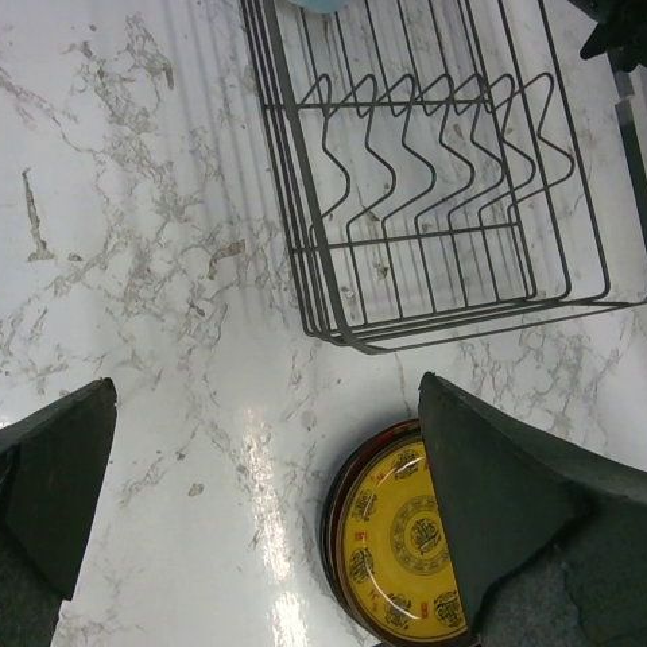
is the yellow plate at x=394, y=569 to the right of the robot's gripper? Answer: Yes
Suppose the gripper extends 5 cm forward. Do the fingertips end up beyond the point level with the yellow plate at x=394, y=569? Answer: Yes
